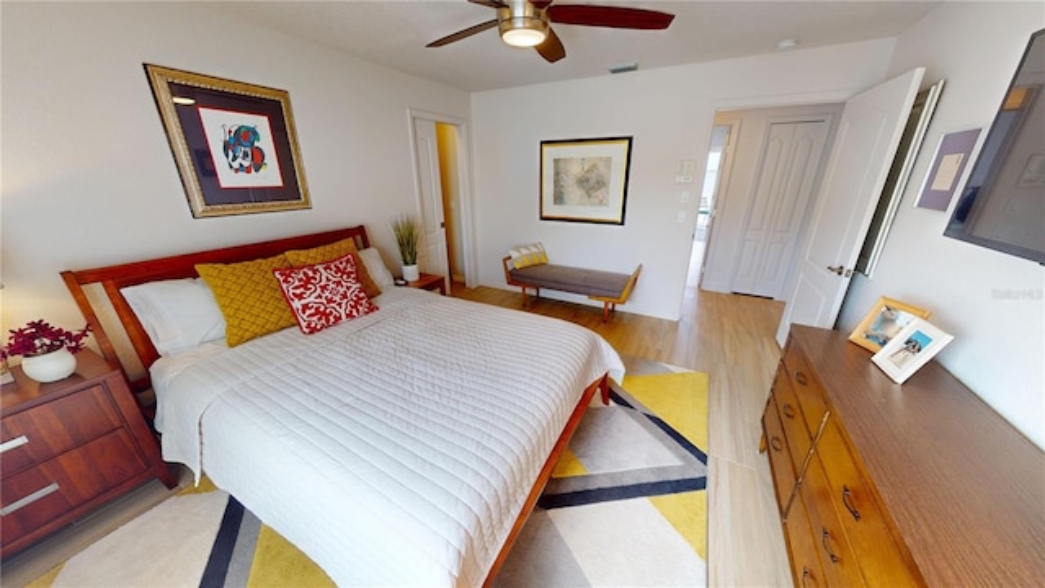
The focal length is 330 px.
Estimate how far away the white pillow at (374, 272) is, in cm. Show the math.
Edges: (365, 248), (388, 288)
Physical span ≈ 37.5 cm
Span in the image = √((388 − 365)² + (288 − 248)²) = 46 px
Distance = focal length × physical span ÷ span in the image = 330 × 37.5 ÷ 46 = 269.0 cm
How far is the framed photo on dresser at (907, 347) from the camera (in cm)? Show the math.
Edges: (884, 374), (936, 326)
Physical span ≈ 26.4 cm
Span in the image = √((936 − 884)² + (374 − 326)²) = 71 px
Distance = focal length × physical span ÷ span in the image = 330 × 26.4 ÷ 71 = 122.7 cm
